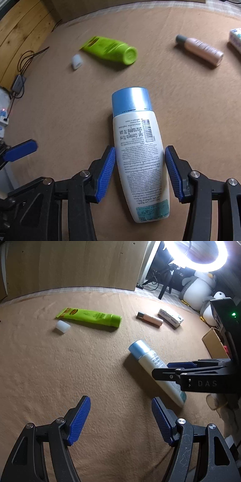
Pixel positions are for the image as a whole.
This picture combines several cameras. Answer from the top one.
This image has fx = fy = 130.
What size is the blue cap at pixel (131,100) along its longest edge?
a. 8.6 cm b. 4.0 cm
b
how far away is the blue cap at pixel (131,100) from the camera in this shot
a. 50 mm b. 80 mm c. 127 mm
c
